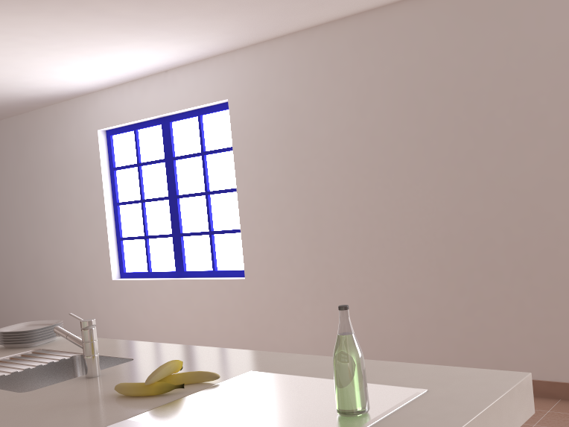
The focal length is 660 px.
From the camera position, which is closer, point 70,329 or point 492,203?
point 492,203

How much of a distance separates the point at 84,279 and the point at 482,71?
4.42m

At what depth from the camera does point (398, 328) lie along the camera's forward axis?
441cm

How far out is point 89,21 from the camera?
410 centimetres

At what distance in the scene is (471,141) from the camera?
4006 millimetres

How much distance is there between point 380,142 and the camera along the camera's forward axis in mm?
4401

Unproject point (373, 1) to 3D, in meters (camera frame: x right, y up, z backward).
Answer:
(0.57, 1.35, -4.18)

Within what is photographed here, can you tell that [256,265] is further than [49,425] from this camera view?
Yes

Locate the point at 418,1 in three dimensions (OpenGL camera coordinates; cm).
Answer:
(85, 134, -416)

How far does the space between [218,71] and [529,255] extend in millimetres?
2802

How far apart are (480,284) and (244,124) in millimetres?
2198

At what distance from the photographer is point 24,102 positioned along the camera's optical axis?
6492 mm

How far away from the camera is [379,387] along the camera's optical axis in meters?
1.57

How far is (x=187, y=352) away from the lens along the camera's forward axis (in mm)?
2214

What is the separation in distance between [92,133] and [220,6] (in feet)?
9.21

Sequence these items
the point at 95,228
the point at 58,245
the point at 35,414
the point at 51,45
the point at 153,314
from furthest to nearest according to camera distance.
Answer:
the point at 58,245
the point at 95,228
the point at 153,314
the point at 51,45
the point at 35,414

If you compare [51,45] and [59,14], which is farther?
[51,45]

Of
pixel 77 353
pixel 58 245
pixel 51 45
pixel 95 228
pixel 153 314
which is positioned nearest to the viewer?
pixel 77 353

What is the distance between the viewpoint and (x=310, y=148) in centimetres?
477

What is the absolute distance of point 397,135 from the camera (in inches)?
170

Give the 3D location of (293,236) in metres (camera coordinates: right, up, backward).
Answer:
(0.07, -0.17, -4.92)

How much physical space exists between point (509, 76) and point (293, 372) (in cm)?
270

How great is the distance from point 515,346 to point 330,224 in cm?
150
